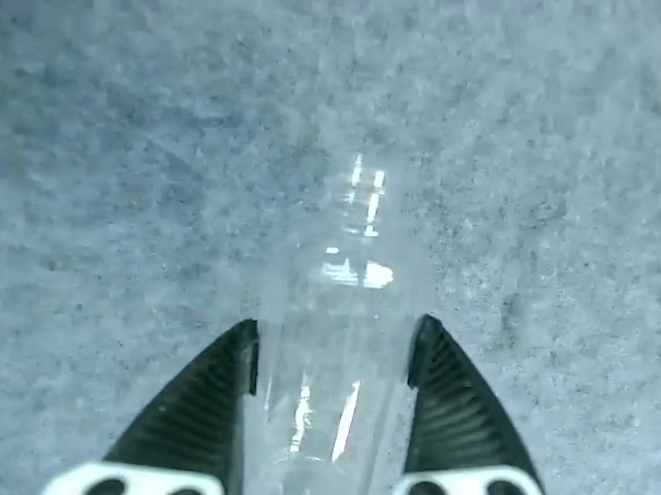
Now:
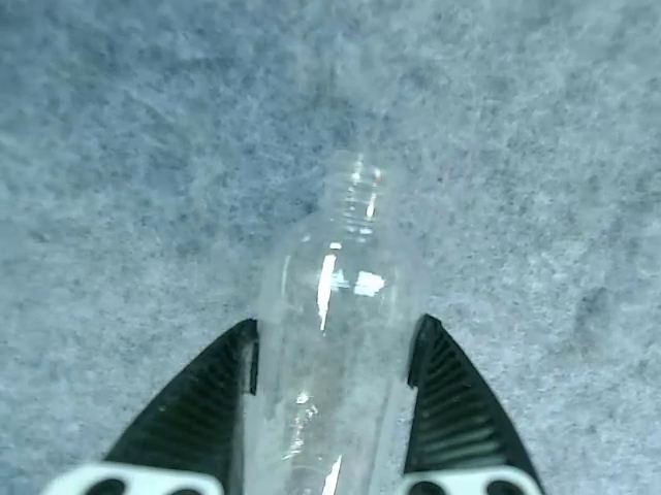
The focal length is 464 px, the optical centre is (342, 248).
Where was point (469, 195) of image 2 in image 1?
[416, 223]
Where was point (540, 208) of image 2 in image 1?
[467, 231]
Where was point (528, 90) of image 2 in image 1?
[450, 146]
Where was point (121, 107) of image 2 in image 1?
[143, 152]
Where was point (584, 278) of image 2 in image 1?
[502, 286]
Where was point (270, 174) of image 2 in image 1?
[264, 207]
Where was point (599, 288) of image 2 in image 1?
[514, 293]
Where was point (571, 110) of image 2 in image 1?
[479, 160]
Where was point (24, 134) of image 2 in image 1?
[52, 173]
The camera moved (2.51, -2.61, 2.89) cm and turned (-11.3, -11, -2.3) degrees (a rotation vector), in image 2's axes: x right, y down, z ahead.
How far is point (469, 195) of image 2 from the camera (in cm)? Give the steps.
Match in image 1: (416, 223)
Lens distortion: small
Corrected for the turn = (416, 223) rotated by (11.3, 11, 2.3) degrees = (519, 130)
Disparity in y = 130 - 195 = -65 px
Pixels from centre = 130 - 248 = -118 px
Depth = (focal length · move down - pixels from centre · move ahead) / disparity = (464 · (-2.61) - (-118) · 2.89) / (-65) = (-1211.04 - (-341.02)) / (-65) = -870.02 / (-65) = 13.4 cm
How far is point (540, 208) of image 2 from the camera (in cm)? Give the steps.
Match in image 1: (467, 231)
Lens distortion: small
Corrected for the turn = (467, 231) rotated by (11.3, 11, 2.3) degrees = (577, 140)
Disparity in y = 140 - 208 = -68 px
Pixels from centre = 140 - 248 = -108 px
Depth = (focal length · move down - pixels from centre · move ahead) / disparity = (464 · (-2.61) - (-108) · 2.89) / (-68) = (-1211.04 - (-312.12)) / (-68) = -898.92 / (-68) = 13.2 cm
